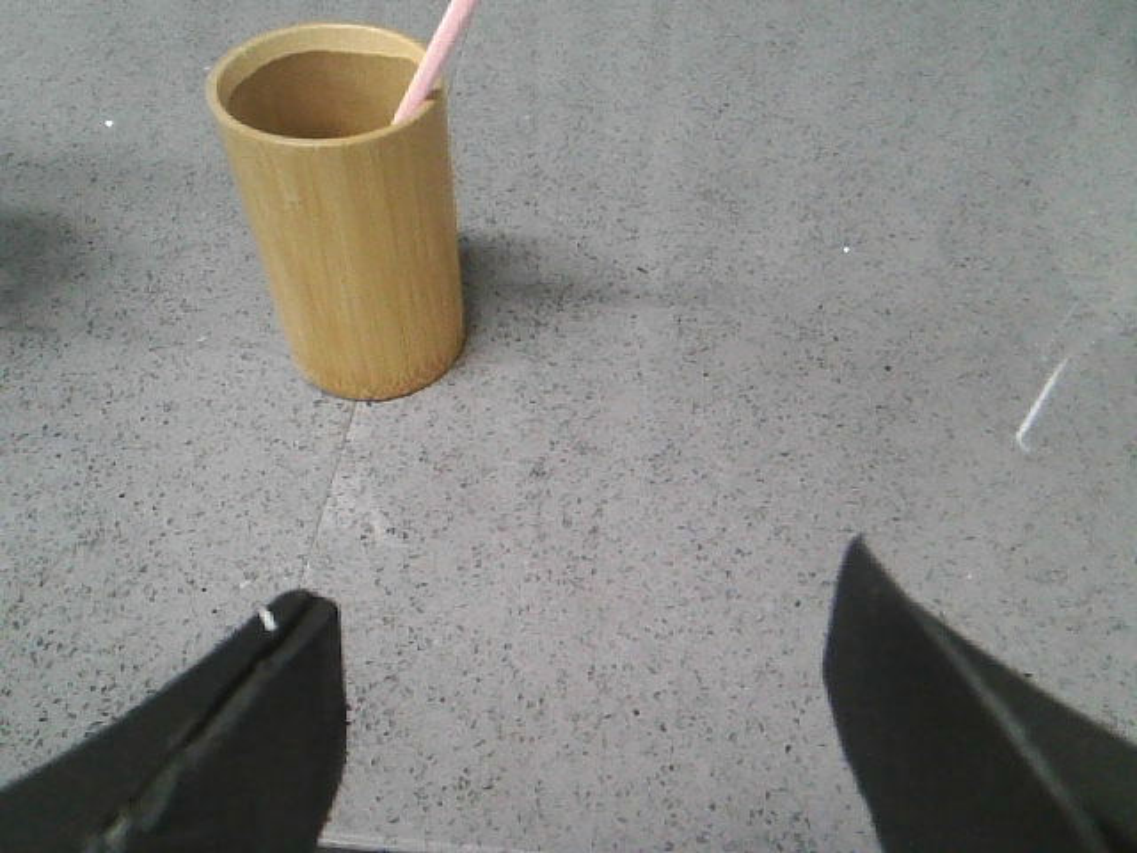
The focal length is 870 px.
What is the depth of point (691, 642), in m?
0.317
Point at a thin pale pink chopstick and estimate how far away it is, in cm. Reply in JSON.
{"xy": [439, 39], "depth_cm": 28.7}
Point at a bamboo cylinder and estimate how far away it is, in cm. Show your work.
Position in the image: (345, 191)
Edge pixels: (257, 239), (451, 176)
Apparent span = sqrt((451 - 257)^2 + (239 - 176)^2) = 204 px
True span: about 7.6 cm
Distance from the camera = focal length * true span / apparent span = 870 * 7.6 / 204 = 32.4 cm
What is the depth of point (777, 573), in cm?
33.5
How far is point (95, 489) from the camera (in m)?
0.357
